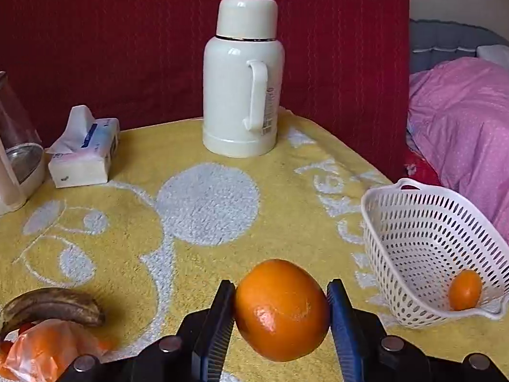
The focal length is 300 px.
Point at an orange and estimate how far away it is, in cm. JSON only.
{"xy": [282, 310], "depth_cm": 10.2}
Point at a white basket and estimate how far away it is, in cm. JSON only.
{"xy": [426, 234], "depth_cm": 34.2}
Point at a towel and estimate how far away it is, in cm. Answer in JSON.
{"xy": [181, 218], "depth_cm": 33.2}
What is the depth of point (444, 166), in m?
1.121
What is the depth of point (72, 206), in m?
0.326
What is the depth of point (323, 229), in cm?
34.9
